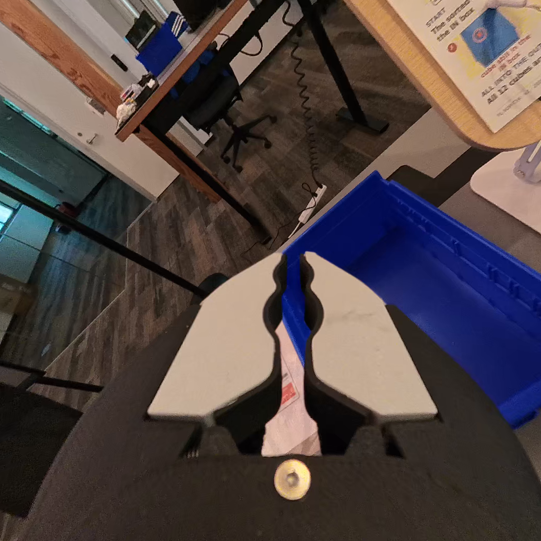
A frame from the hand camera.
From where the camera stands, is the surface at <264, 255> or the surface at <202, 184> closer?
surface at <264, 255>
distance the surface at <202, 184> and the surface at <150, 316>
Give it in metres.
1.24
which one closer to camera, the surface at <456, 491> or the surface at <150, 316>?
surface at <456, 491>
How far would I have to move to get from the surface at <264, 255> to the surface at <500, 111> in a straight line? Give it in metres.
1.76
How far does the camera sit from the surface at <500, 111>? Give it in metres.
0.21
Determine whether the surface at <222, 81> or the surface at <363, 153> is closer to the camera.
surface at <363, 153>
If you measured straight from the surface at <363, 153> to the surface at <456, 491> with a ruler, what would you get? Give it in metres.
2.03
